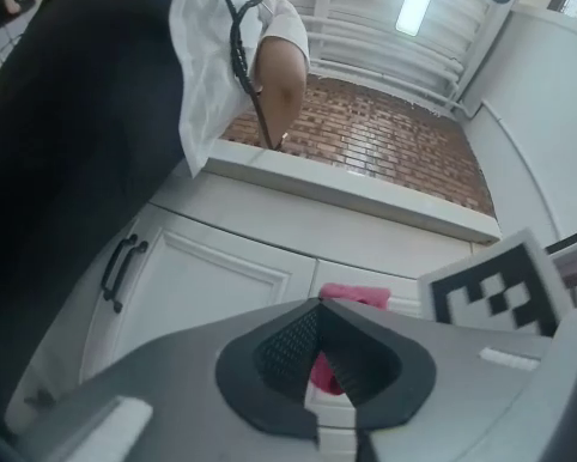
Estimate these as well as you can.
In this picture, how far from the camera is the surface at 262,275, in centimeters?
It's 26 centimeters away.

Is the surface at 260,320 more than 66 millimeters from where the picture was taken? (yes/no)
Yes

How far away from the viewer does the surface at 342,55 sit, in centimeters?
I'd say 131 centimeters.

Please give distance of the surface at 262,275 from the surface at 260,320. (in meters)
I get 0.18 meters.

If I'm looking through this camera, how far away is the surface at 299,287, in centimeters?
The depth is 25 centimeters.

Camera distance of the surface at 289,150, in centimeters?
I'd say 104 centimeters.

